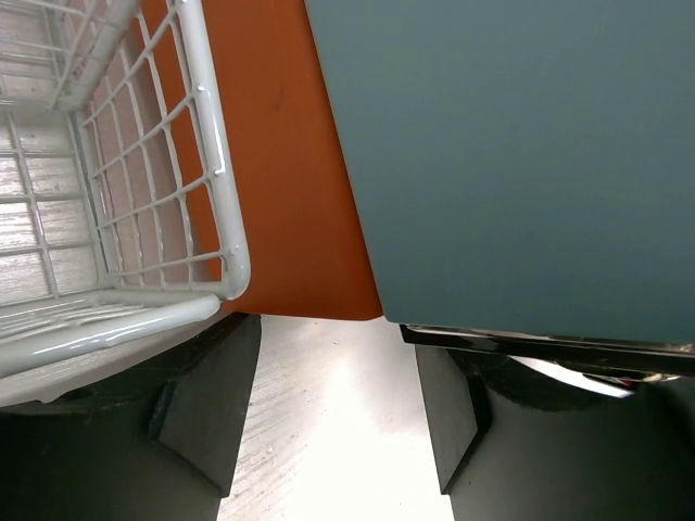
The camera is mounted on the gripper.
Looking at this photo, what's the depth of the spot at pixel (345, 255) in centimeters? Answer in JSON.
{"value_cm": 9.0}
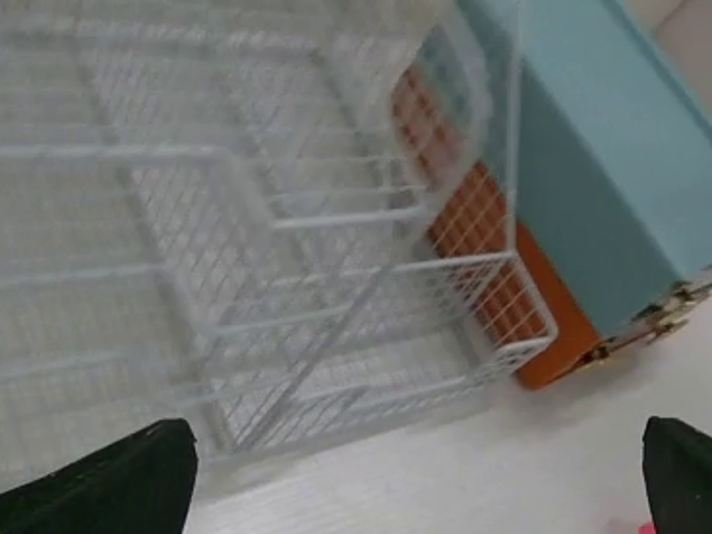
Looking at this photo, what's the depth of the spot at pixel (507, 362) in centimeters? Answer in JSON.
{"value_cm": 46.5}
